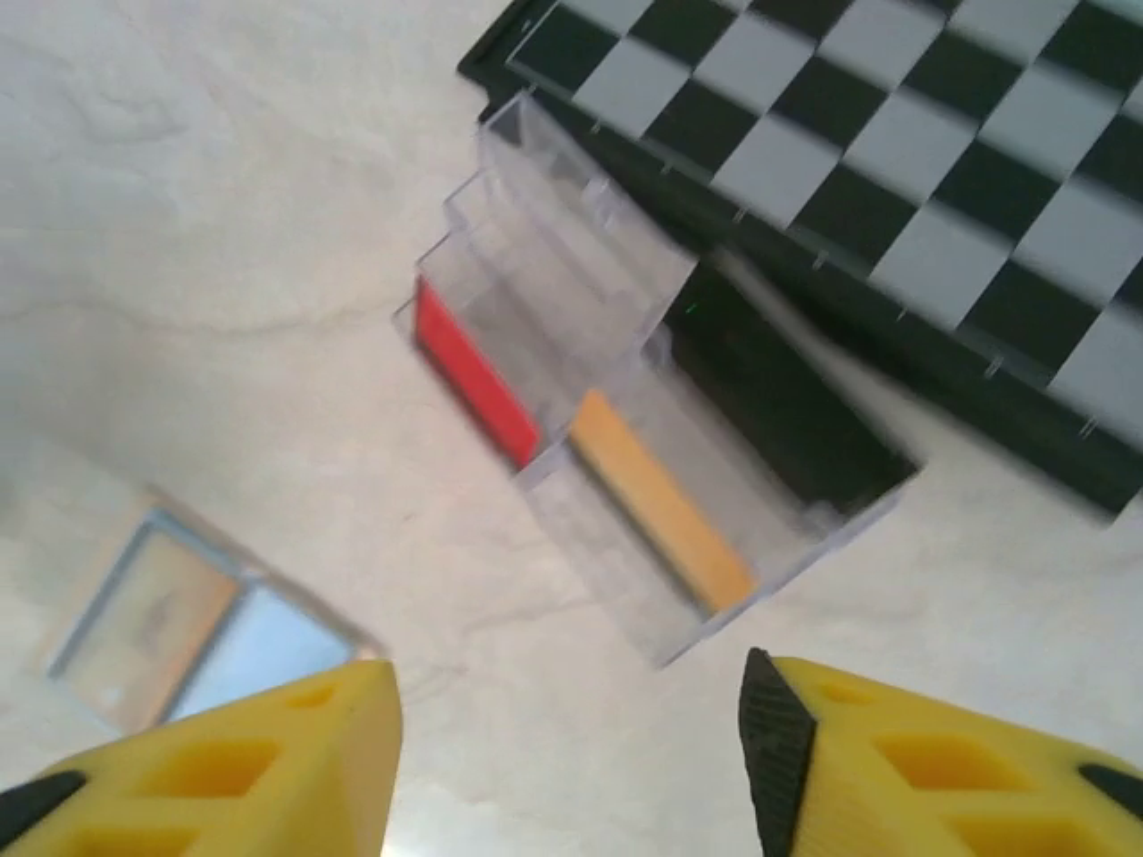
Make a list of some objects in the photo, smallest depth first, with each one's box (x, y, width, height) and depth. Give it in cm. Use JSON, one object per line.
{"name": "black block", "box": [666, 264, 250, 256], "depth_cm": 22.5}
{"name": "orange block", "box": [570, 389, 187, 223], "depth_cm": 25.6}
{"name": "black and white checkerboard", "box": [507, 0, 636, 446], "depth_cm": 29.1}
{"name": "clear plastic organizer", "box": [396, 96, 443, 568], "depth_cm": 29.4}
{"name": "red block", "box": [414, 277, 127, 191], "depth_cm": 31.4}

